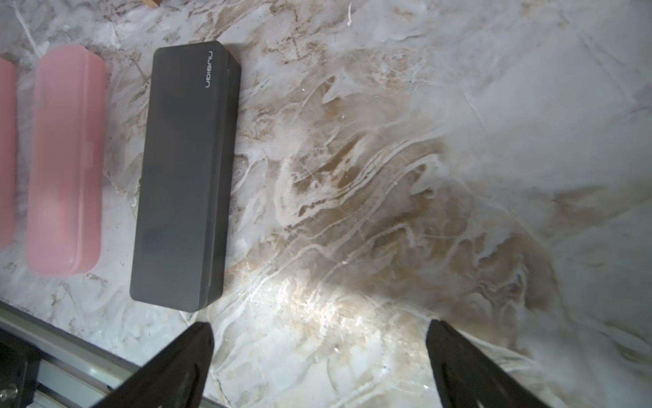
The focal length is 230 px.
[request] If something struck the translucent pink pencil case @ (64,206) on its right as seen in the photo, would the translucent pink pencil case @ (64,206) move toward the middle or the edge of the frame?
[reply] the edge
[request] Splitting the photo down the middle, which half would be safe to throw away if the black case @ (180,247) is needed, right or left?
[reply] right
